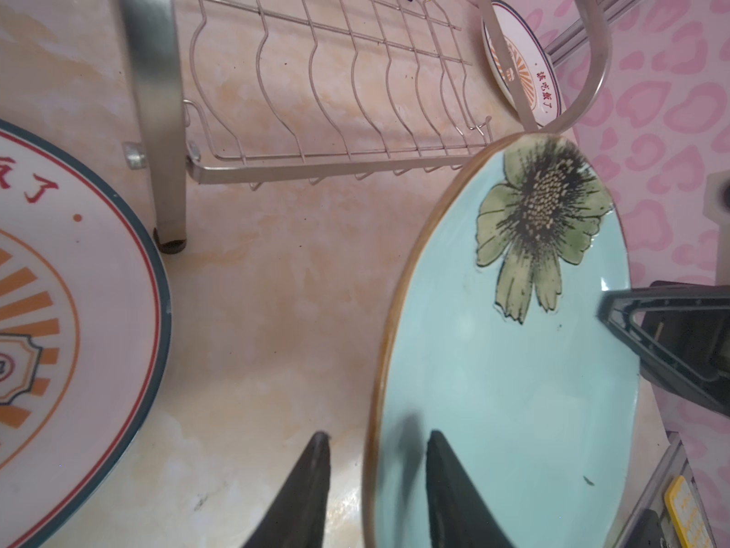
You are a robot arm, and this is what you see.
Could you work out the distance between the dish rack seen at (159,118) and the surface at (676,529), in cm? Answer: 71.7 cm
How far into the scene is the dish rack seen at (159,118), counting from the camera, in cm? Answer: 9.0 cm
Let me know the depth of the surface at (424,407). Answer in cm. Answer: 10.0 cm
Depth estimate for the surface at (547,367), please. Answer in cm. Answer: 15.3 cm
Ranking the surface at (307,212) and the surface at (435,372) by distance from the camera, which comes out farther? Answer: The surface at (307,212)
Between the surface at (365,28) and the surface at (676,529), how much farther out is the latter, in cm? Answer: 10.9 cm
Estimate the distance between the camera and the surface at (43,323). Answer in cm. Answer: 14.2 cm
